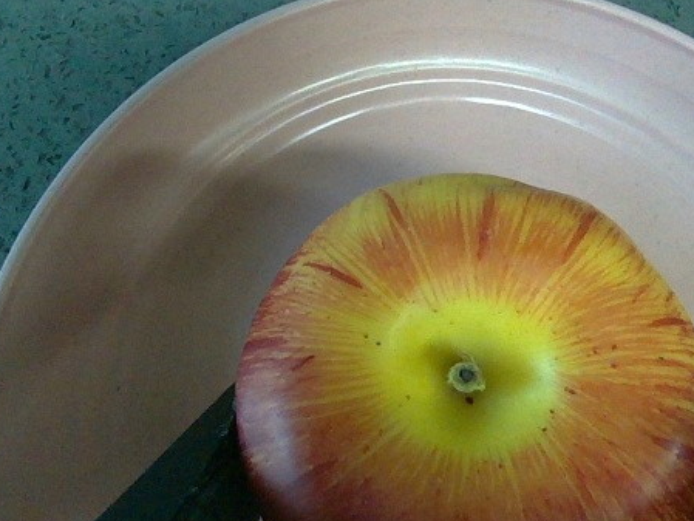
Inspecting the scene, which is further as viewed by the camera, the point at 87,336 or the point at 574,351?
the point at 87,336

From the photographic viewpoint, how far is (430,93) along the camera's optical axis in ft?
0.513

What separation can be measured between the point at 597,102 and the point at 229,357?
0.111 m

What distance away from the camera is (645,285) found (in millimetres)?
80

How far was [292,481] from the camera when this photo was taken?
75mm

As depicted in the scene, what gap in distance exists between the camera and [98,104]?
0.173 metres

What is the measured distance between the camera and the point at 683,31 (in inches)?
7.03

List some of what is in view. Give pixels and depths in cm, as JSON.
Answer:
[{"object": "plate", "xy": [139, 263], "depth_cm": 14.1}, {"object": "apple", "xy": [478, 402], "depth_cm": 7.5}]

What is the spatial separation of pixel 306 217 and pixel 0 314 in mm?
66

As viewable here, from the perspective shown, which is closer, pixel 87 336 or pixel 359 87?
pixel 87 336

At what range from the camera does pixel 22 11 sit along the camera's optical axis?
0.184 metres

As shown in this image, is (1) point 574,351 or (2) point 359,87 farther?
(2) point 359,87

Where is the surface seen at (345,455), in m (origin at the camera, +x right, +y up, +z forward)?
(0.000, -0.023, 0.073)

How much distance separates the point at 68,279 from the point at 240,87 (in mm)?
57

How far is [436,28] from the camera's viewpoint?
0.149 metres

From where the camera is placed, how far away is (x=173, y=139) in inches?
5.62

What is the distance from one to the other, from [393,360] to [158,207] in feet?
0.282

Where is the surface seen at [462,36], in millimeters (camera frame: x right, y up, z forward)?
(29, 56, 151)
